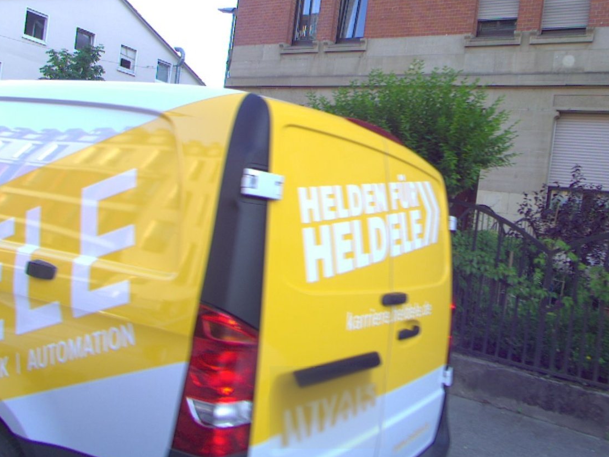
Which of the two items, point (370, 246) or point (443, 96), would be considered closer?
point (370, 246)

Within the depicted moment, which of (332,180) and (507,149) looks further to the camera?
(507,149)

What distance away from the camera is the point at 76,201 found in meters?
1.82

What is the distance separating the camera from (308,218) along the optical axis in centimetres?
160

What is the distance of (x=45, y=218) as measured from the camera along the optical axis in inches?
75.7

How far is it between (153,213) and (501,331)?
15.6 ft

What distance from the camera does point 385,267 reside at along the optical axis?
2.06 metres

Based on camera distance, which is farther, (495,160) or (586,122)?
(586,122)

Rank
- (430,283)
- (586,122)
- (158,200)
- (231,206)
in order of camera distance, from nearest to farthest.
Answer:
1. (231,206)
2. (158,200)
3. (430,283)
4. (586,122)

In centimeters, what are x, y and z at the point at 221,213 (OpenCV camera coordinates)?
(-22, -4, 147)

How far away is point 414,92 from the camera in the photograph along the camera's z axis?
5000 millimetres

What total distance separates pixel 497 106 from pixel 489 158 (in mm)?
465

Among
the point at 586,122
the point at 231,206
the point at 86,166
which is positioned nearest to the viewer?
the point at 231,206

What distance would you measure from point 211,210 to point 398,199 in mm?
921

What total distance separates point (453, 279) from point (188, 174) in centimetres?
155

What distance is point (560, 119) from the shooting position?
10.0 meters

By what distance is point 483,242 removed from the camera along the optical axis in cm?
560

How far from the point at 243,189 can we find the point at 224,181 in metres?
0.09

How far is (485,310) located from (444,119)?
1768mm

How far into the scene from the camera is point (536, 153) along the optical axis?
1005 cm

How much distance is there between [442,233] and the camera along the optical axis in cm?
262

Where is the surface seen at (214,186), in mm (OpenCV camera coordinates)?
(-250, -114, 1575)

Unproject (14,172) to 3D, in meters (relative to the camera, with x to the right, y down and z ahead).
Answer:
(-1.05, -0.20, 2.12)
